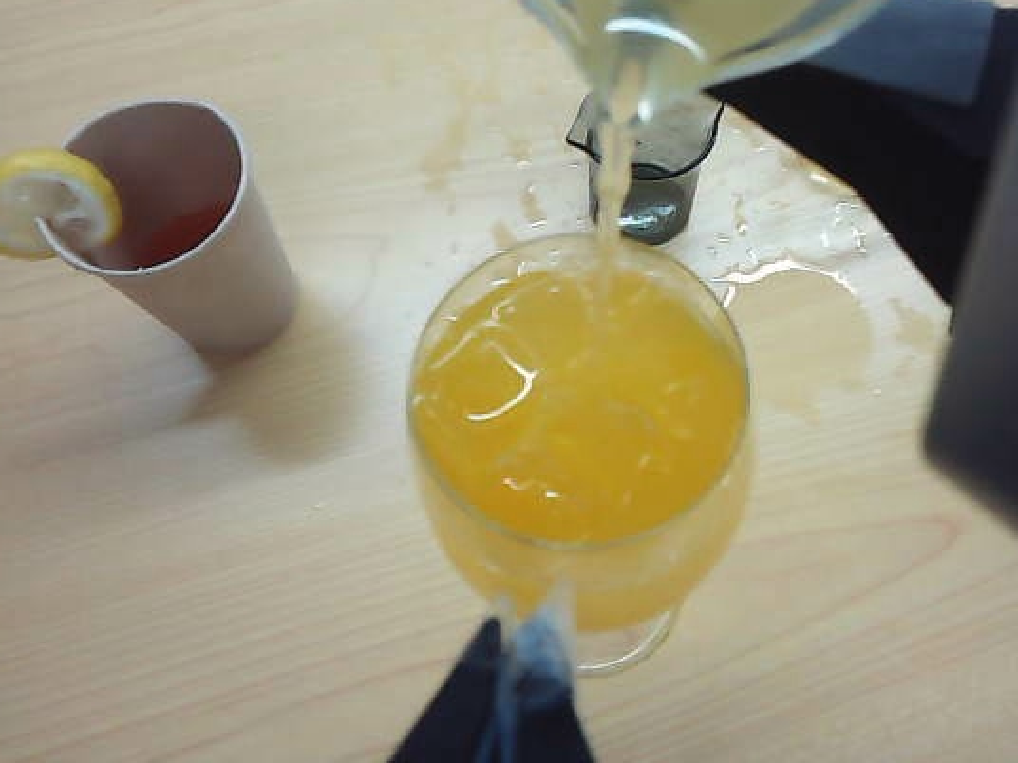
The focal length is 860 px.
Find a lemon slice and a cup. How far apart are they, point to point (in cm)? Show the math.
Lemon slice: pixel (52, 185), depth ≈ 30.0 cm
Cup: pixel (194, 255), depth ≈ 29.5 cm
Gap in the image plane ≈ 5.7 cm
Depth gap = 30.0 - 29.5 = 0.5 cm
Straight-line distance = √(gap in the image plane² + depth gap²) = √(5.7² + 0.5²) = 5.7 cm
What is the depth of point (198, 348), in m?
0.376
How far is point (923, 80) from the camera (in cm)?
11.5
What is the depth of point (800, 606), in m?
0.332
